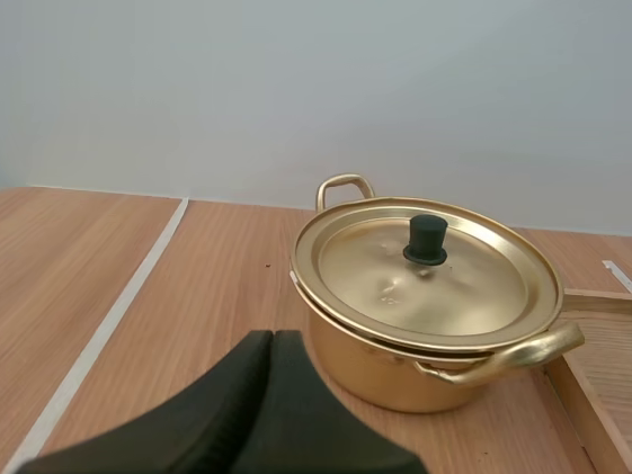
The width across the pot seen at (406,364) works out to 152 mm.
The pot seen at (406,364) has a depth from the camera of 234 mm.
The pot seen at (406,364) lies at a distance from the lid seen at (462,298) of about 53 mm.
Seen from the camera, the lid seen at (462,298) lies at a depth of 254 mm.
